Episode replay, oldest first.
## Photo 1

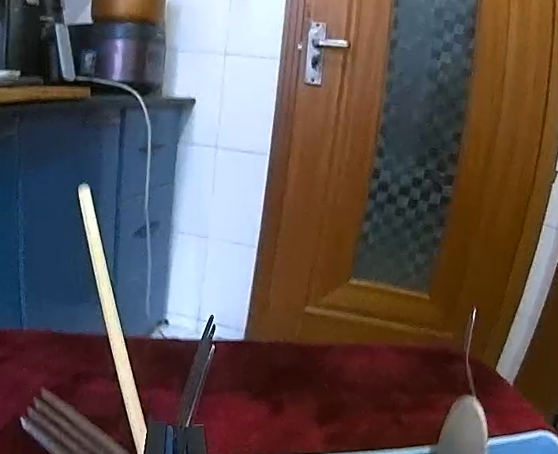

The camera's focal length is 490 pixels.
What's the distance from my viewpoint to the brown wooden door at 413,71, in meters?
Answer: 1.30 metres
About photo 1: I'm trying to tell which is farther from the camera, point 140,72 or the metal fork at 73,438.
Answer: Point 140,72
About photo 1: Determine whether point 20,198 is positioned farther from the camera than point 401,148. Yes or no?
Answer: No
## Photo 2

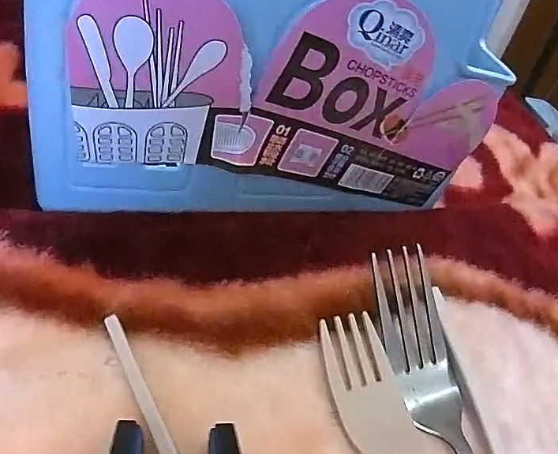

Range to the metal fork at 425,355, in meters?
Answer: 0.16 metres
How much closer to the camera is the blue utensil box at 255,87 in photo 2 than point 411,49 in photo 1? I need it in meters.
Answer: 1.14 metres
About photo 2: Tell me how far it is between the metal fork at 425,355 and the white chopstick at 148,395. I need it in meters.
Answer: 0.09 metres
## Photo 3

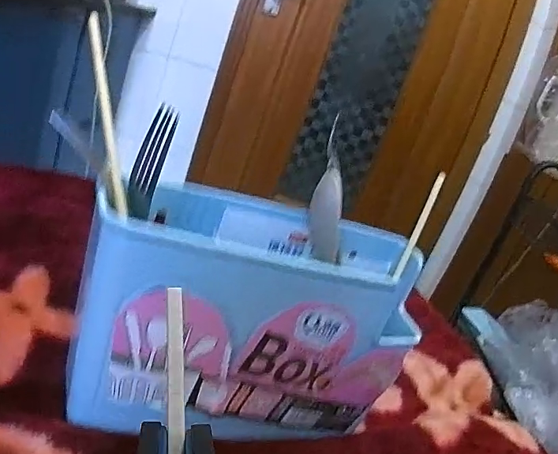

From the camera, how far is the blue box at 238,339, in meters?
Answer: 0.22 metres
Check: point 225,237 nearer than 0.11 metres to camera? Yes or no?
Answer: No
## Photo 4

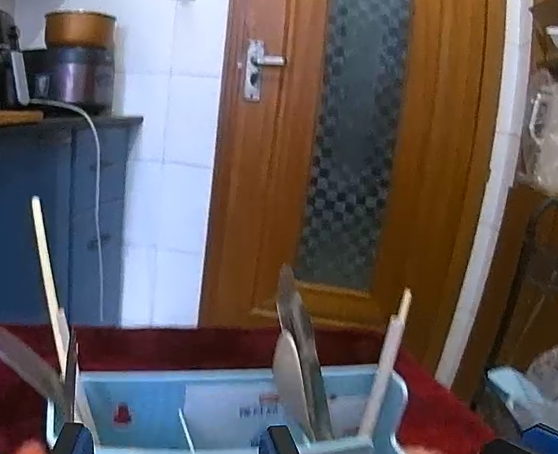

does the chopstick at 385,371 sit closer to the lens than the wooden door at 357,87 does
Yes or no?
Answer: Yes
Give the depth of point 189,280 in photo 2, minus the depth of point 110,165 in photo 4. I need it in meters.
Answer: -1.26 metres
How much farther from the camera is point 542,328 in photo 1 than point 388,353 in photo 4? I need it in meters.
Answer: 1.00 metres
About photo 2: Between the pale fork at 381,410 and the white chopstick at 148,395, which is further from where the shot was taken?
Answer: The pale fork
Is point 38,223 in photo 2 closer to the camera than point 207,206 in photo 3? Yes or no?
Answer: Yes
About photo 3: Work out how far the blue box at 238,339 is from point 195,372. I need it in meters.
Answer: 0.03 metres
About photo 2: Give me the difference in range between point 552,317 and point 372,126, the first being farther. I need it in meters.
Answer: 0.03 metres
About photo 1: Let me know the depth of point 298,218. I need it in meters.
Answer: 1.42 metres
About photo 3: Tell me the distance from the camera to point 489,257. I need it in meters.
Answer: 0.73 metres
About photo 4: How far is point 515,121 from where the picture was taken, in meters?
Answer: 1.38 metres
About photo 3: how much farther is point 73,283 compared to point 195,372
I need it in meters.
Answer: 0.10 metres
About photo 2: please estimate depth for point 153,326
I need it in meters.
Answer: 0.14 metres
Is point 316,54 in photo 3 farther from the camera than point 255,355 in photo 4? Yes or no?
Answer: Yes
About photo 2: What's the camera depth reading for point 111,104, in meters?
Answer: 0.14 metres
